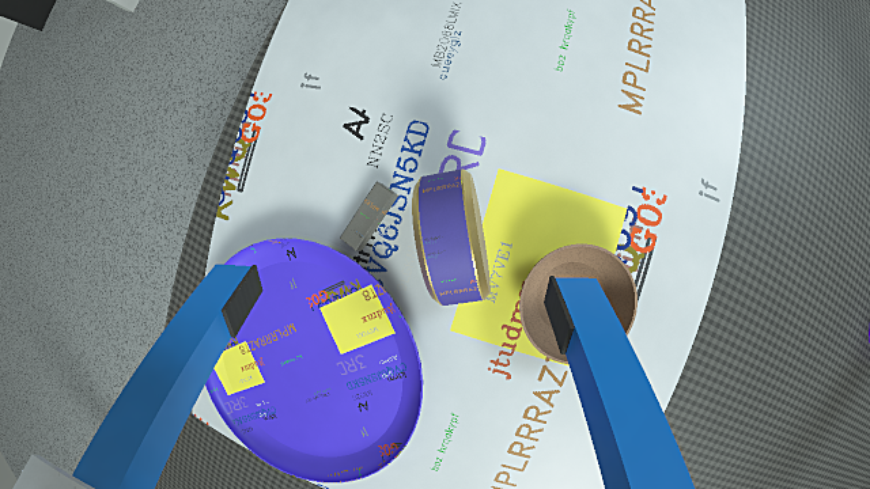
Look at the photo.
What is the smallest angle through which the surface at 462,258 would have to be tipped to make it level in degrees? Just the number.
17
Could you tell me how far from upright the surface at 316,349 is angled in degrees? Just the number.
90
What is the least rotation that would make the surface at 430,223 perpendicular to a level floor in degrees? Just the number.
78
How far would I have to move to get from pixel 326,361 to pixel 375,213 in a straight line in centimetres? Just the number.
13
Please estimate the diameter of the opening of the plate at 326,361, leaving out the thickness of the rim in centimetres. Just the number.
22
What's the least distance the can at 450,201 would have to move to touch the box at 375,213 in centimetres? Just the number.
3
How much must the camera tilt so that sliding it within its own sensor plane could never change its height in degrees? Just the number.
10
